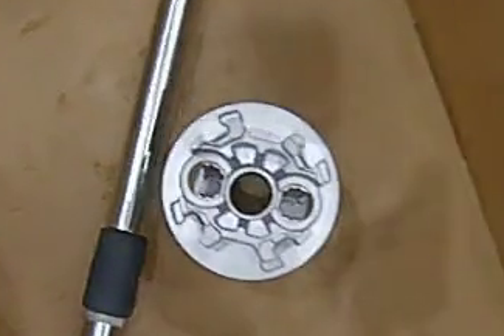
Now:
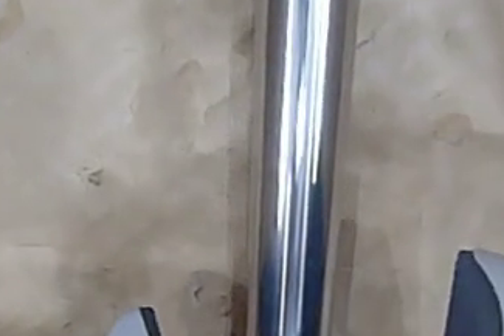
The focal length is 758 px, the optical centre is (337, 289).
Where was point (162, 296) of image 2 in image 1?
[79, 160]
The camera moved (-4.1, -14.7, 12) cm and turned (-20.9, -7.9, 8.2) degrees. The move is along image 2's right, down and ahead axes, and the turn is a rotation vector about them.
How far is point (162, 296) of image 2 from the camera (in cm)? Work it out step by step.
Match in image 1: (79, 160)
Lens distortion: small
With the camera's turn undone = (79, 160) rotated by (20.9, 7.9, -8.2) degrees = (128, -108)
Parallax in y = -108 - 296 = -404 px
Pixels from centre = -108 - 289 = -397 px
Depth = (focal length * move down - pixels from centre * move ahead) / parallax = (758 * (-14.7) - (-397) * 12) / (-404) = (-11142.6 - (-4764)) / (-404) = -6378.6 / (-404) = 15.8 cm
